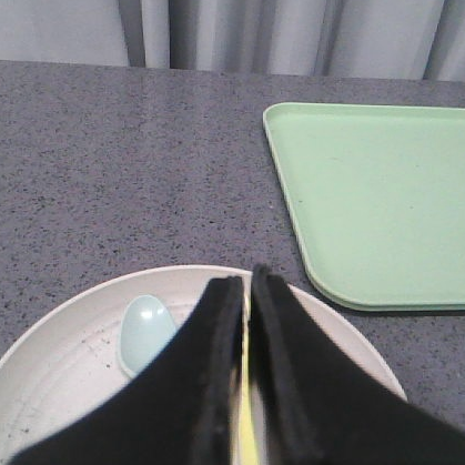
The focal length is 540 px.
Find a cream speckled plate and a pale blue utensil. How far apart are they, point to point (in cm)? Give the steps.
Cream speckled plate: at (36, 370), depth ≈ 26.9 cm
Pale blue utensil: at (147, 326), depth ≈ 29.5 cm
Offset in the image plane ≈ 5.2 cm
Depth offset = 29.5 − 26.9 = 2.6 cm
Total distance = √(offset in the image plane² + depth offset²) = √(5.2² + 2.6²) = 5.8 cm
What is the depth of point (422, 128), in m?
0.547
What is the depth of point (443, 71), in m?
0.676
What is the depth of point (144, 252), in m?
0.365
